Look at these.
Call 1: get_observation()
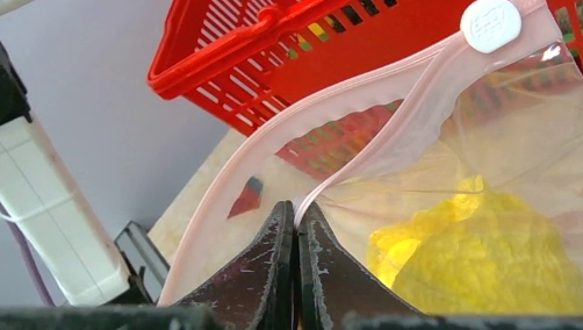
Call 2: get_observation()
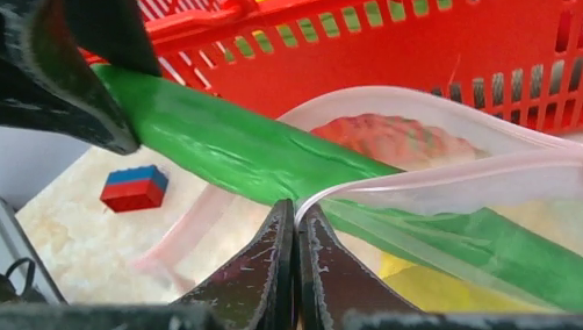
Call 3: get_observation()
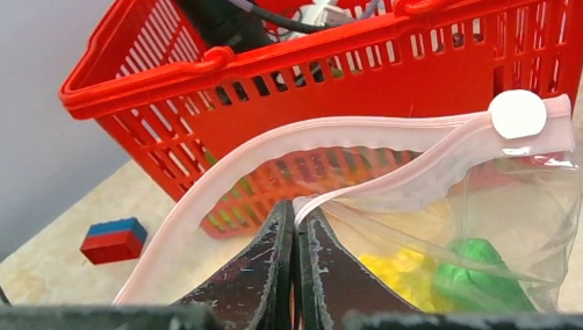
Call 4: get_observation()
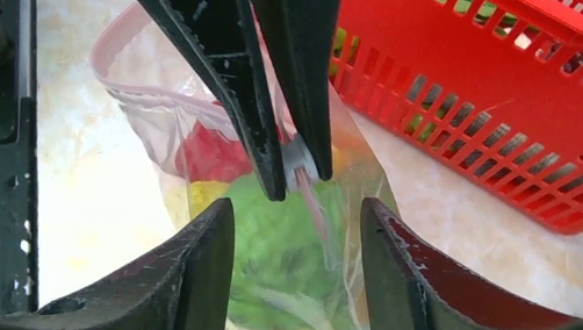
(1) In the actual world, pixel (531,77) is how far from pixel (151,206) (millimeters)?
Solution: I'd say 319 millimeters.
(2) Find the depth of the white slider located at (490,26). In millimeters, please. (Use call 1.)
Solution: Looks like 138 millimeters.
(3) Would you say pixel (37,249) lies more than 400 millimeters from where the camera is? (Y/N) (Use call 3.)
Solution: Y
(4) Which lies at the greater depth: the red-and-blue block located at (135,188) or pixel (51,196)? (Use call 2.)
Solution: Pixel (51,196) is more distant.
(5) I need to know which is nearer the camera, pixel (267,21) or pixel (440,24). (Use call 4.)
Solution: That would be pixel (267,21).
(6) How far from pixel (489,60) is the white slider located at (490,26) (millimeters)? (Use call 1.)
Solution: Looks like 11 millimeters.
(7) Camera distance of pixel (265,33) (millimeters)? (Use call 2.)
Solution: The camera is 347 millimeters from pixel (265,33).
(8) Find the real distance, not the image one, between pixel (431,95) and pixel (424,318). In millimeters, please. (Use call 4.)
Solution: It's about 373 millimeters.
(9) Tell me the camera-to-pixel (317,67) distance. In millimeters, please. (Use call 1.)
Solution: Pixel (317,67) sits about 439 millimeters away.
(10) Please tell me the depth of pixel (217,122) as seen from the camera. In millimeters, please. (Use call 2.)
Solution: 197 millimeters or so.
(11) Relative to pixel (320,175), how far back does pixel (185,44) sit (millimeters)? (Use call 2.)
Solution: Approximately 161 millimeters.
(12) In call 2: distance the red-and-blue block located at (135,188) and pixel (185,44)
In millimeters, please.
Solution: ~274 millimeters
